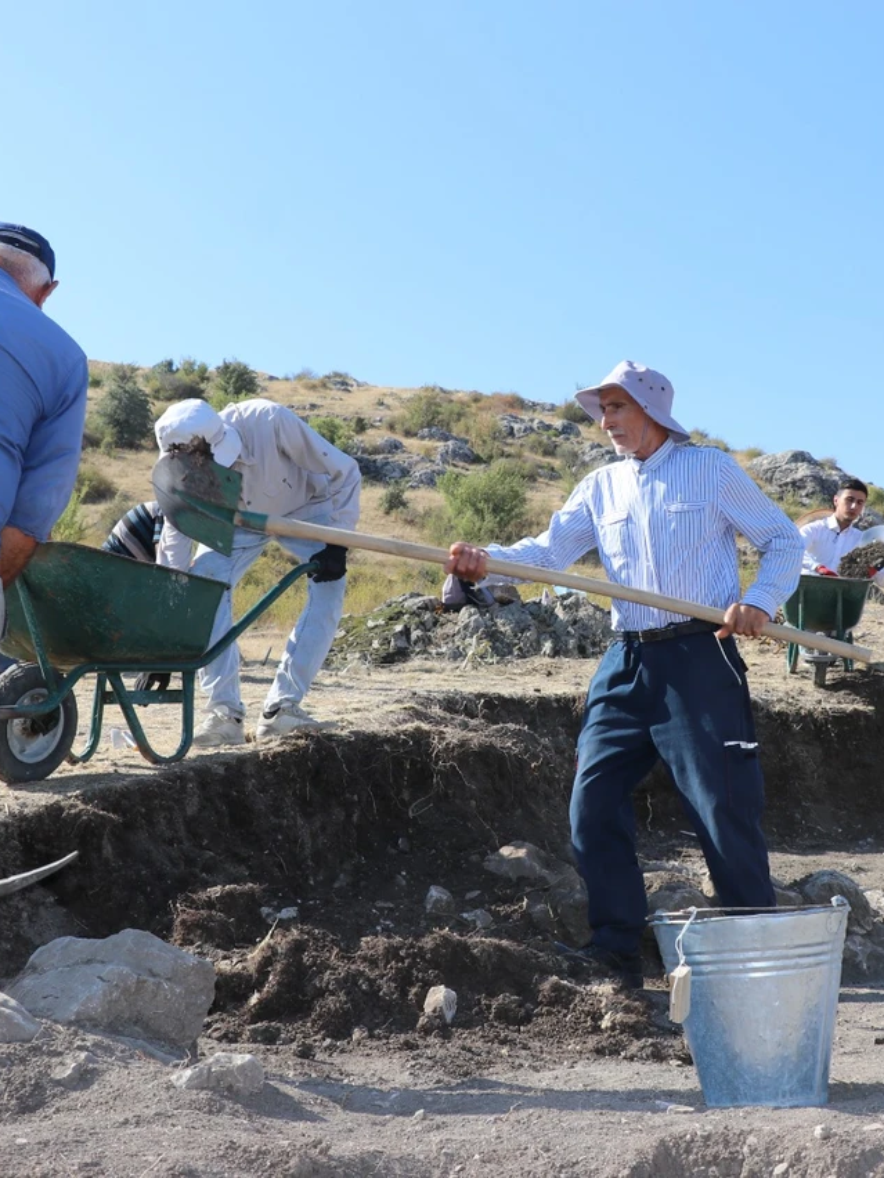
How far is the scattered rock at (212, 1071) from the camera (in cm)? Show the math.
Opposite edges: (172, 1074), (265, 1079)
True span ≈ 18.9 cm
Span in pixels = √((265 - 172)² + (1079 - 1074)²) = 93 px
Focal length ≈ 1520 px
Depth = focal length × true span / span in pixels = 1520 × 18.9 / 93 = 308.9 cm
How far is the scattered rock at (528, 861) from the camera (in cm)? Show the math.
Opposite edges: (484, 862), (572, 872)
True span ≈ 34.3 cm
Span in pixels = √((572 - 484)² + (872 - 862)²) = 89 px
Depth = focal length × true span / span in pixels = 1520 × 34.3 / 89 = 585.8 cm
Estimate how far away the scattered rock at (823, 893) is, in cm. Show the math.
Opposite edges: (796, 880), (872, 926)
True span ≈ 34.8 cm
Span in pixels = √((872 - 796)² + (926 - 880)²) = 89 px
Depth = focal length × true span / span in pixels = 1520 × 34.8 / 89 = 594.3 cm
